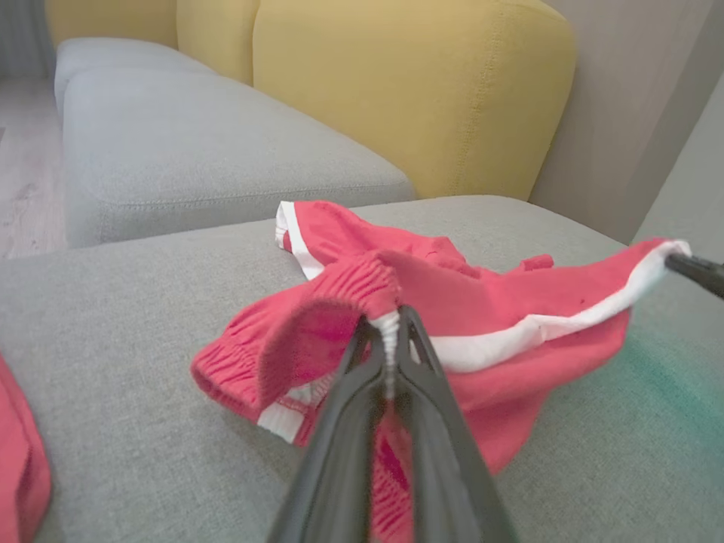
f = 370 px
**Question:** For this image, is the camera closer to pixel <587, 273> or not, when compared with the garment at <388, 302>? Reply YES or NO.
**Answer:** NO

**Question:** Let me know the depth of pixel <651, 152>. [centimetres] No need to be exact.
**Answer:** 73 cm

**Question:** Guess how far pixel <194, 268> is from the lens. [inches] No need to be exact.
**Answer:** 12 in

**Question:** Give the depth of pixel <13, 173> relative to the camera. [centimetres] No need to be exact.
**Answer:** 128 cm

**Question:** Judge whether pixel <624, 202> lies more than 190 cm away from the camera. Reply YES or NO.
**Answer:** NO

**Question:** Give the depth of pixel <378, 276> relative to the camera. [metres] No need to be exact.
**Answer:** 0.10 m

